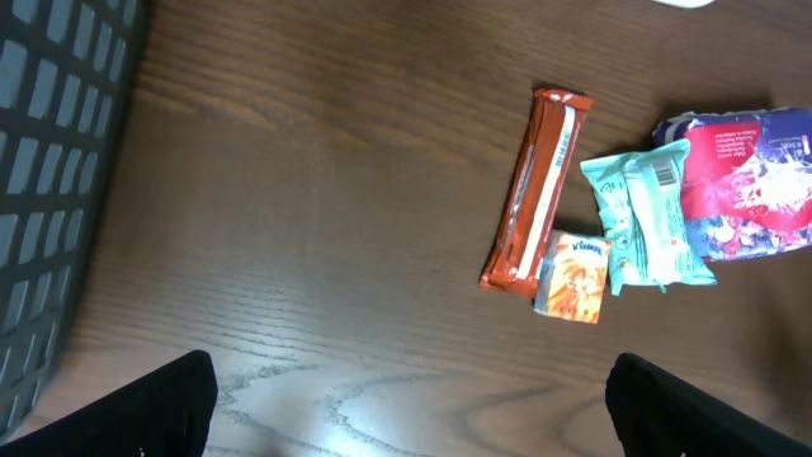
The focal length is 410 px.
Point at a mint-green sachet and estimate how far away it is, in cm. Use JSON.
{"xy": [636, 178], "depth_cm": 34.3}
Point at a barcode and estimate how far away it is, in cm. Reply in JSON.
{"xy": [664, 170], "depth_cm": 33.6}
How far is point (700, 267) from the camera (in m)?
0.338
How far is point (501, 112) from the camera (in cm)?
35.6
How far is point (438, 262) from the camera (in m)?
0.352
